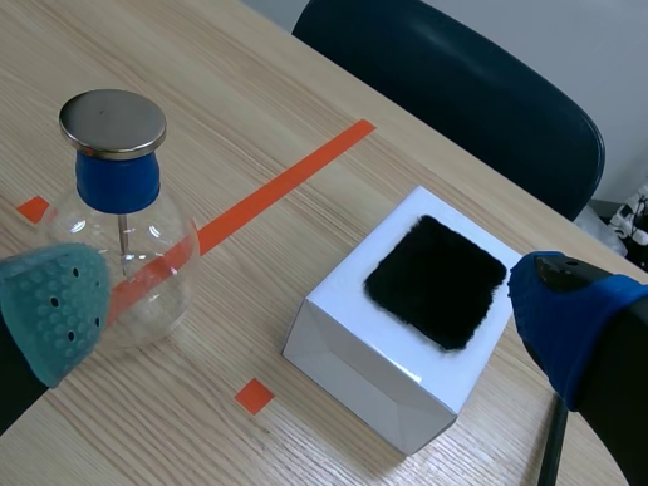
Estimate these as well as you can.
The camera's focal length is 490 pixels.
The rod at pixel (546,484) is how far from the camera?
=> 32 cm.
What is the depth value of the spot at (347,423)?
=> 33 cm.
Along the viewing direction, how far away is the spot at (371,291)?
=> 31 cm.
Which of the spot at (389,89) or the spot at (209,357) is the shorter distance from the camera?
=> The spot at (209,357).
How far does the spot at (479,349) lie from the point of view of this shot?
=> 30 cm.
